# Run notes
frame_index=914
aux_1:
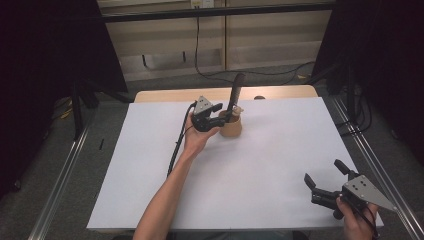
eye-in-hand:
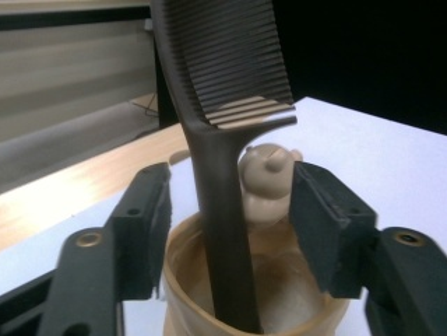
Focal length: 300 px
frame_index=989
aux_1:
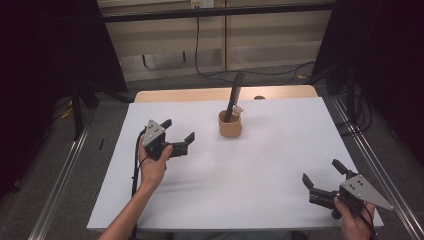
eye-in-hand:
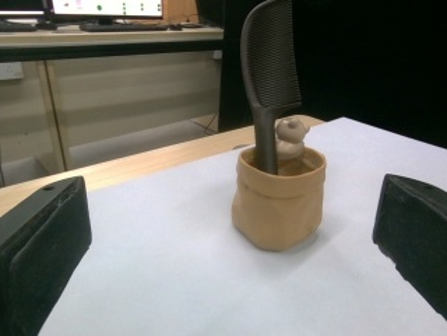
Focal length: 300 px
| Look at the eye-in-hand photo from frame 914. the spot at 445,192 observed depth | 29.5 cm |
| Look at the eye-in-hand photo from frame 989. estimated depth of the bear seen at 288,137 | 27.7 cm |
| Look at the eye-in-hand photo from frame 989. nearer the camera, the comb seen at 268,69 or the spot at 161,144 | the comb seen at 268,69 |
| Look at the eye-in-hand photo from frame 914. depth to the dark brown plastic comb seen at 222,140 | 9.8 cm |
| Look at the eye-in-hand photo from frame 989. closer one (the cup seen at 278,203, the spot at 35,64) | the cup seen at 278,203 |
